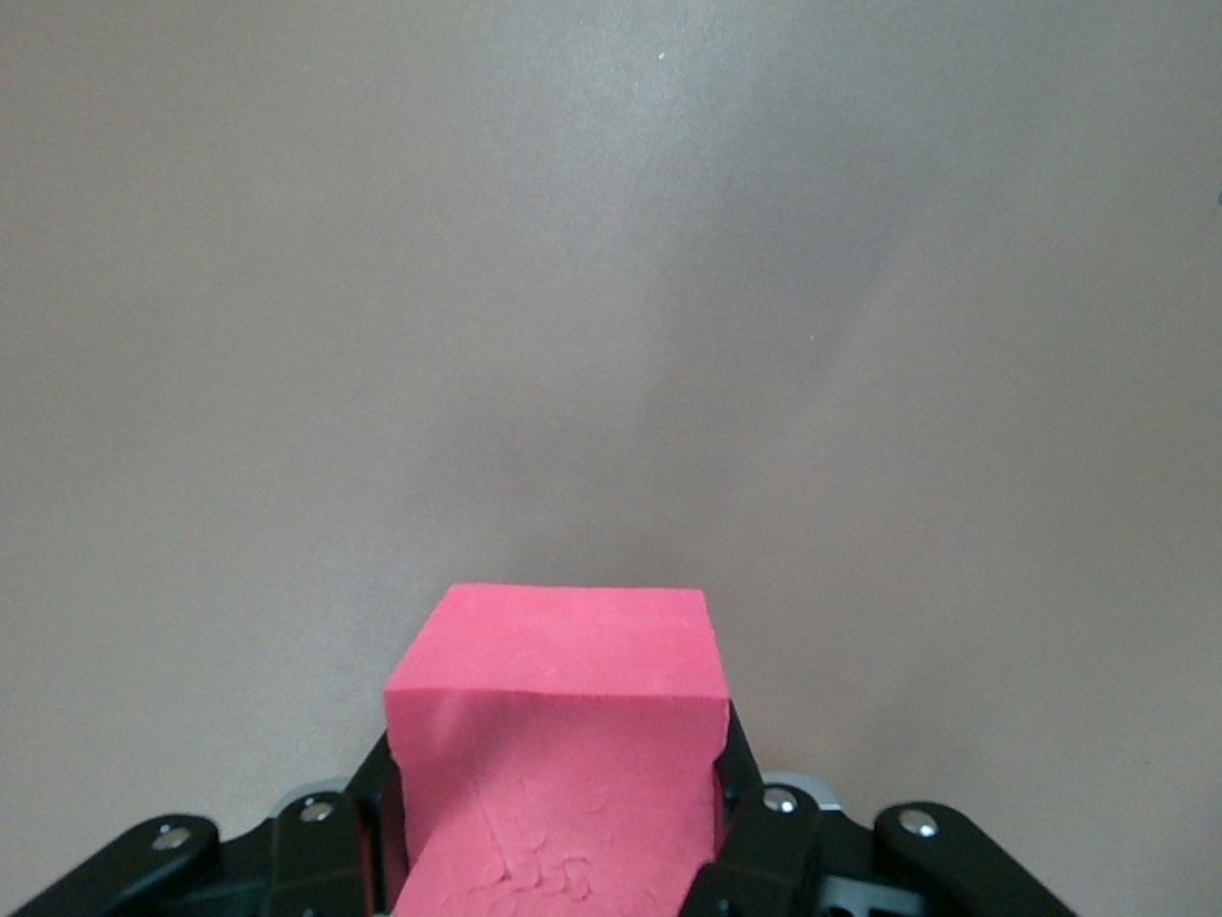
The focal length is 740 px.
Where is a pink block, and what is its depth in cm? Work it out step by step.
Position in the image: (558, 717)
Edges: (392, 750), (720, 750)
Size in pixels = 720 - 392 = 328 px
True size ≈ 5.7 cm
Distance from the camera = focal length * true size / size in pixels = 740 * 5.7 / 328 = 12.9 cm
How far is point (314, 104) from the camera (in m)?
0.30
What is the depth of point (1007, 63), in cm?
29.9
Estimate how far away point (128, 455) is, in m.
0.33
